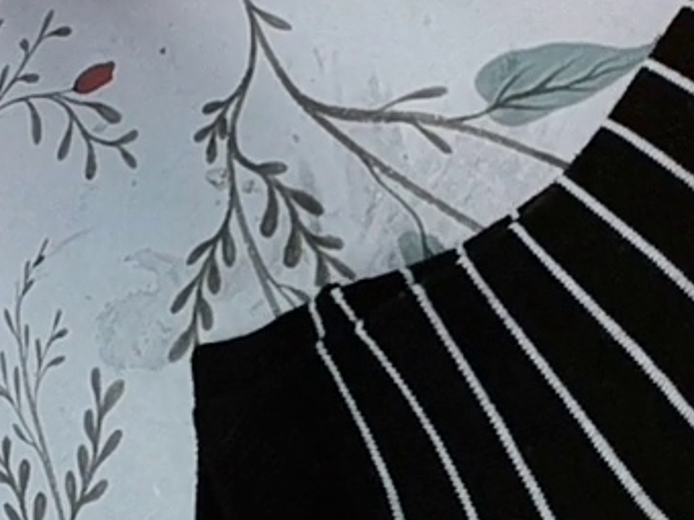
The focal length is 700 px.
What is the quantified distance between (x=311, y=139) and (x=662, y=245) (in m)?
0.06

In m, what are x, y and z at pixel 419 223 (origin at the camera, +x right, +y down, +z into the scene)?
(0.011, -0.006, 0.109)

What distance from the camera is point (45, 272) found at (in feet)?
0.43

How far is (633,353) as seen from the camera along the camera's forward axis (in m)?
0.09

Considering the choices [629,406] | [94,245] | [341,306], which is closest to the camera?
[629,406]

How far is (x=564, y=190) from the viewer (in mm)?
99

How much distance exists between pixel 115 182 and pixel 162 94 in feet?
0.07

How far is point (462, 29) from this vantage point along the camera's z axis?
11.7 cm

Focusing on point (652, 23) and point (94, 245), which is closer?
point (652, 23)

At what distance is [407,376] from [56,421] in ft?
0.23

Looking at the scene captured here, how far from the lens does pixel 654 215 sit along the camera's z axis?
0.300ft

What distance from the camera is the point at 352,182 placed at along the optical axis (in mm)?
115

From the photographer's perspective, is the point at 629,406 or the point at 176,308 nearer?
the point at 629,406

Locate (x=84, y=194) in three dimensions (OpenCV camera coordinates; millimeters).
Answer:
(-53, -14, 134)

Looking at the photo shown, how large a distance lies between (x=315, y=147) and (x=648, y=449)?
72 mm

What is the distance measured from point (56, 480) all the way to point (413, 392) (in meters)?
0.07

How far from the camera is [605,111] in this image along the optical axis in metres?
0.10

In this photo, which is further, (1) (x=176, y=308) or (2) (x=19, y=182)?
(2) (x=19, y=182)

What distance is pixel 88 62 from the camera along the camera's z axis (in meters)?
0.15

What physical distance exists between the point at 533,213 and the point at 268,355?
1.79 inches

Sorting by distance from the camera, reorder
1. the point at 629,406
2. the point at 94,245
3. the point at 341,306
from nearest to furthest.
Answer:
the point at 629,406 → the point at 341,306 → the point at 94,245

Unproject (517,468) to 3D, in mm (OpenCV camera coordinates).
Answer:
(23, 27, 87)

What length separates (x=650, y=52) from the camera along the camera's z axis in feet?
0.34
